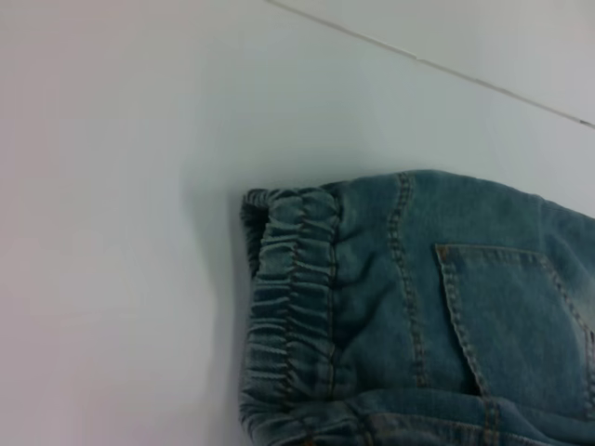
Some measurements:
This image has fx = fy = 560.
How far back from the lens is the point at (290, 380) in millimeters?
262 millimetres
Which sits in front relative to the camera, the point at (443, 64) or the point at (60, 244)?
The point at (60, 244)
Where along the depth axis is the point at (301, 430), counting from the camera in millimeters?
252 millimetres
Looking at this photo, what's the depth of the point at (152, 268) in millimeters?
267 millimetres
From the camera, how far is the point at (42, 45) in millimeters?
266 millimetres
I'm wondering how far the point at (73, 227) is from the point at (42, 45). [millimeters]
88 millimetres
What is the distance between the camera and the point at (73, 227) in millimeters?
252 millimetres
